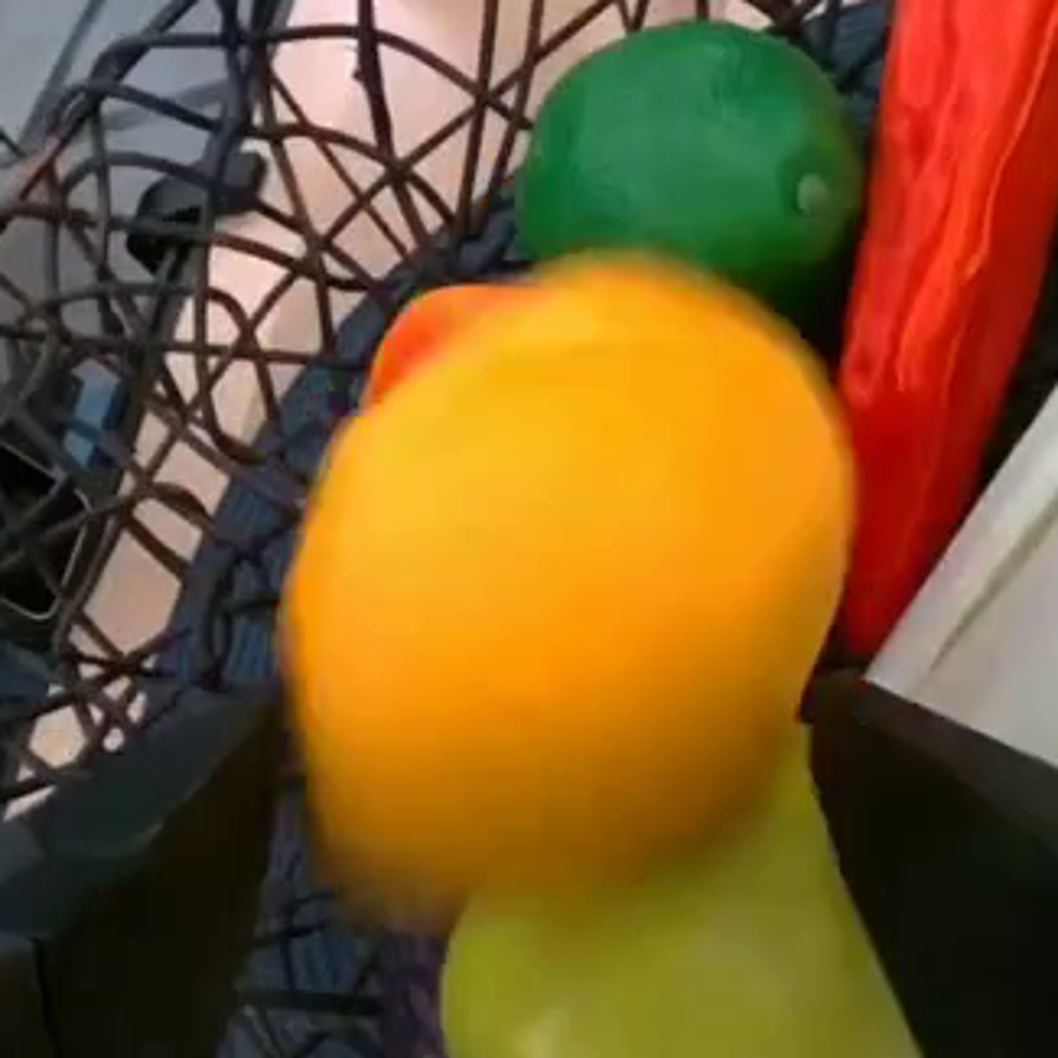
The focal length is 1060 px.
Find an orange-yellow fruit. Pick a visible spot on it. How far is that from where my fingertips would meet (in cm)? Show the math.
Where the fingertips would meet: at (540, 716), depth ≈ 10.9 cm
Orange-yellow fruit: at (561, 587), depth ≈ 9.5 cm
Forward = object depth - fingertip depth = 9.5 - 10.9 = -1.4 cm
Right of the fingertips ≈ 0.1 cm
Down from the fingertips ≈ -1.4 cm
Total distance = √(forward² + right² + down²) = √((-1.4)² + 0.1² + (-1.4)²) = 2.0 cm
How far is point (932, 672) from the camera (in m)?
0.143
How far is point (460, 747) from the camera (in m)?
0.098
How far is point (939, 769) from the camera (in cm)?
8.2
